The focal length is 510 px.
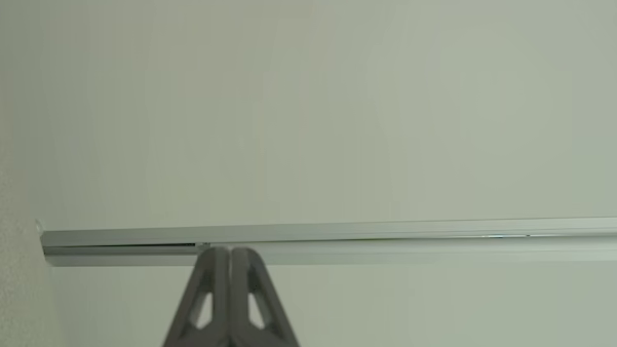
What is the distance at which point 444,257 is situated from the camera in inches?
30.57

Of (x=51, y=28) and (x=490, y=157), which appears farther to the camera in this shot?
(x=490, y=157)

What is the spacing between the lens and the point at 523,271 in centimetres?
80.4

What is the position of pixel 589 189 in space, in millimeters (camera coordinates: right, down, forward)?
(393, 25, 762)

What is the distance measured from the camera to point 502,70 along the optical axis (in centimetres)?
69.0

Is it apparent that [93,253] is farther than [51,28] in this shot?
Yes

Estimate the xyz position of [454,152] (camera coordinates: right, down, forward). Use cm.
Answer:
(19.5, -2.6, 72.3)

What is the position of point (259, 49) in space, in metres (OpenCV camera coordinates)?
(-0.063, -0.152, 0.642)

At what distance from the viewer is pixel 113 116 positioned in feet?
2.101

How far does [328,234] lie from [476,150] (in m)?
0.232

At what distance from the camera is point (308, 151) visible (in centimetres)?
69.6

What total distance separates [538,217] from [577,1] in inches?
11.38

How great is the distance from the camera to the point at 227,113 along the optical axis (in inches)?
26.03

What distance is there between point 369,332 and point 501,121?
371mm

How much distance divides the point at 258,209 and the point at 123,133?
0.212 metres

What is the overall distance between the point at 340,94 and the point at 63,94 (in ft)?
1.166

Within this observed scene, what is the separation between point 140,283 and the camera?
730mm

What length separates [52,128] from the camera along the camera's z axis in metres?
0.634

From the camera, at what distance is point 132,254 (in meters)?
0.710

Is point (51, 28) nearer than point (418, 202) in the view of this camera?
Yes

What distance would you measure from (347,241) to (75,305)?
431 mm
